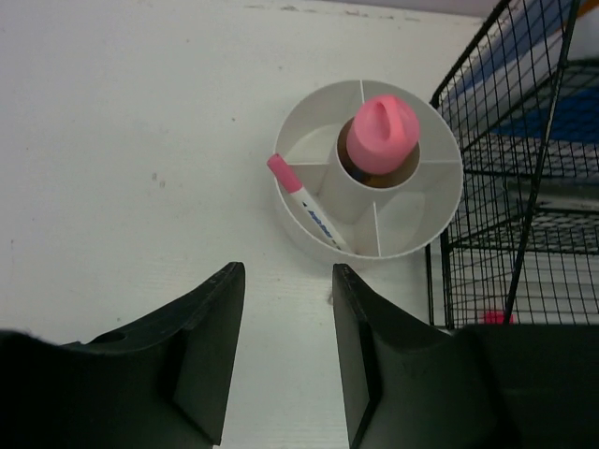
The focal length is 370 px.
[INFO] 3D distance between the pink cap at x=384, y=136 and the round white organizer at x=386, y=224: 5.1 in.
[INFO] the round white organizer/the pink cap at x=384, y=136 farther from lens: The round white organizer.
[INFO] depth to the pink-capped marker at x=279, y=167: 10.2 in.
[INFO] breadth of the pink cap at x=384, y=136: 1.6 in.
